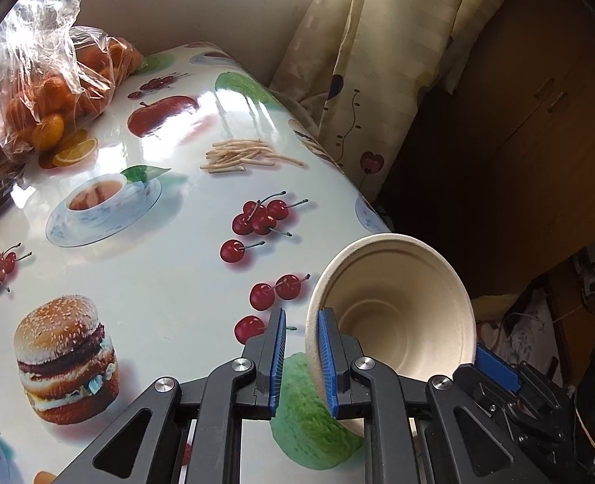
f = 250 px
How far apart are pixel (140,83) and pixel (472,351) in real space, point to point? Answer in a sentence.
I get 457 mm.
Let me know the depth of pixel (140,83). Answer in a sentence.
I'd estimate 240 mm.
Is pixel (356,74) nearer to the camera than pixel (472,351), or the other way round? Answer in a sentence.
Pixel (472,351) is nearer.
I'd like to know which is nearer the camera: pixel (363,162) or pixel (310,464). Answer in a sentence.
That's pixel (310,464).
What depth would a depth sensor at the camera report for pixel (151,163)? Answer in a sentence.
Pixel (151,163) sits about 188 mm away.
